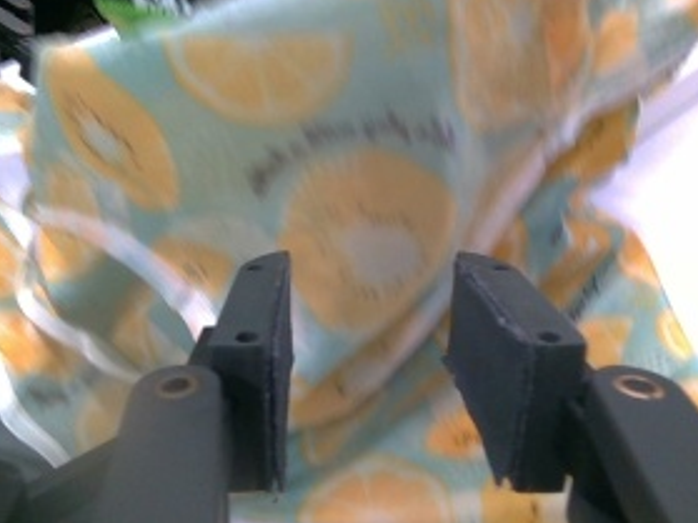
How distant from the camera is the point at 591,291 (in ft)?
0.742

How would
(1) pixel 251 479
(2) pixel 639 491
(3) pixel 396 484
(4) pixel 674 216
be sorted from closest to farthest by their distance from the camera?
(2) pixel 639 491
(1) pixel 251 479
(3) pixel 396 484
(4) pixel 674 216

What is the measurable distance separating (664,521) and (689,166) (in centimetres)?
30.3

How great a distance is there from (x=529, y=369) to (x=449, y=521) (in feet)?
0.401

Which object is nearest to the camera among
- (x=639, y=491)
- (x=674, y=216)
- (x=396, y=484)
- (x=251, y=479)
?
(x=639, y=491)

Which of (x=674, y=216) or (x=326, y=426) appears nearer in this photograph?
(x=326, y=426)

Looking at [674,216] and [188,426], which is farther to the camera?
[674,216]

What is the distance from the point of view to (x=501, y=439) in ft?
0.269

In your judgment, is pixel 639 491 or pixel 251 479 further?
pixel 251 479

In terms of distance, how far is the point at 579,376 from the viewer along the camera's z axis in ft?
0.242

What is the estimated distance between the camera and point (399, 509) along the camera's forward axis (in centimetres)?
17.6

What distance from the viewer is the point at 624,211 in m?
0.281

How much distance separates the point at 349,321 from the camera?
0.165m

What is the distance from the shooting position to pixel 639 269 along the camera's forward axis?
0.232m

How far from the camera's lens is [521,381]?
75 mm

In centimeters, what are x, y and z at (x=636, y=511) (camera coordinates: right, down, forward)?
(2.9, 2.5, 5.5)

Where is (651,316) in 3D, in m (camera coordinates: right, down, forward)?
(0.118, 0.022, 0.217)

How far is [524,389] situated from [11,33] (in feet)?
1.082

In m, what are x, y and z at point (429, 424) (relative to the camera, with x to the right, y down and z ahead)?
(0.028, 0.056, 0.189)

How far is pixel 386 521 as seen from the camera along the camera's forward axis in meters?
0.177

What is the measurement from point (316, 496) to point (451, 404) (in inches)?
2.21

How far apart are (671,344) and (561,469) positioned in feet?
0.508
